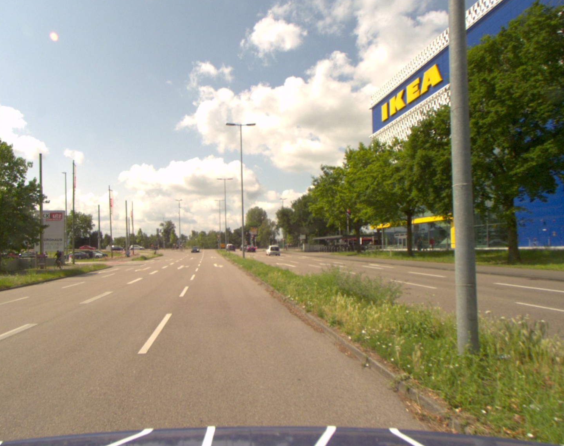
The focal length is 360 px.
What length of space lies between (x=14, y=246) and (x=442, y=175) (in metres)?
29.2

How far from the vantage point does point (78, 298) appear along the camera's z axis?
11.7m

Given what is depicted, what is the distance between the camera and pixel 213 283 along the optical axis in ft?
52.5

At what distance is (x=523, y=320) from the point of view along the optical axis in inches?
340

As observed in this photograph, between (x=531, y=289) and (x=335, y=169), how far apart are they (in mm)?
36677

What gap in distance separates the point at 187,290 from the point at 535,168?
20.4 m

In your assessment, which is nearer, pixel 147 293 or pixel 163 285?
pixel 147 293

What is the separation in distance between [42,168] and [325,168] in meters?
34.8

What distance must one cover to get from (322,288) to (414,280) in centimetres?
896

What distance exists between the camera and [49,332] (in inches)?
258

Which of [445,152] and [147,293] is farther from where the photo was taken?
[445,152]

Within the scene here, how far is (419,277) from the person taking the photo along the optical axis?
20.4m

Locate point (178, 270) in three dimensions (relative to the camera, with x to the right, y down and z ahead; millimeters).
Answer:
(-7443, 3368, 23914)

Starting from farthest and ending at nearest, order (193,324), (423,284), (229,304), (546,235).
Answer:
(546,235) > (423,284) > (229,304) > (193,324)

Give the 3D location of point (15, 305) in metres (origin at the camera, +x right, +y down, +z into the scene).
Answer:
(-8.87, 2.72, 10.14)

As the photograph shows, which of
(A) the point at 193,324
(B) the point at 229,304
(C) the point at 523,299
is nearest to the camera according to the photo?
(A) the point at 193,324

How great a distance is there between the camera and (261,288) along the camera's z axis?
13663 mm

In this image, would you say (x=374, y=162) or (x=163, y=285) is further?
(x=374, y=162)

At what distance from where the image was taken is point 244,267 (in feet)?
73.9

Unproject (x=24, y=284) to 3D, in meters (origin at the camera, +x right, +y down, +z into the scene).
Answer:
(-13.20, 3.10, 15.79)

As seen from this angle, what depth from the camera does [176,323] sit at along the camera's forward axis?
24.6ft

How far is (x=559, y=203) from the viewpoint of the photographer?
43.1 metres

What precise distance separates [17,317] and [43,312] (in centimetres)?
83
